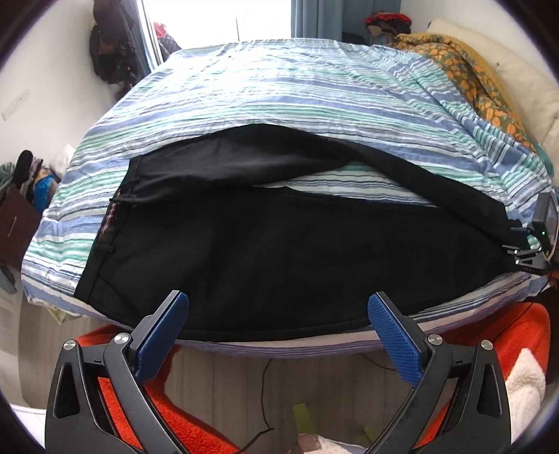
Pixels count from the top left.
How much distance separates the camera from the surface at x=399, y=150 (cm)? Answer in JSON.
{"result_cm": 42.8}
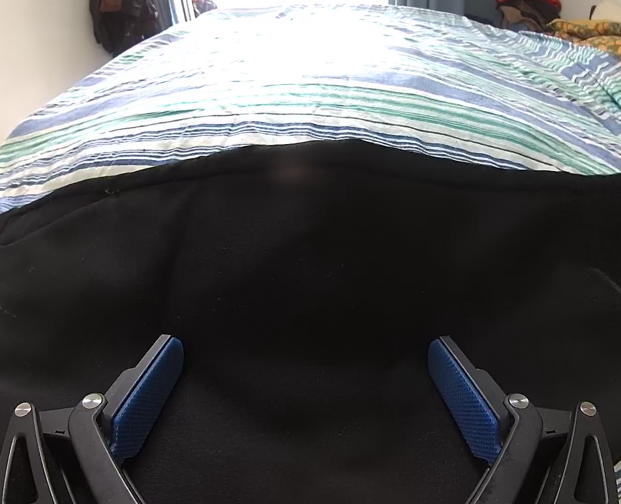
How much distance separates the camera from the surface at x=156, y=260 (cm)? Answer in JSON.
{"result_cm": 12.0}
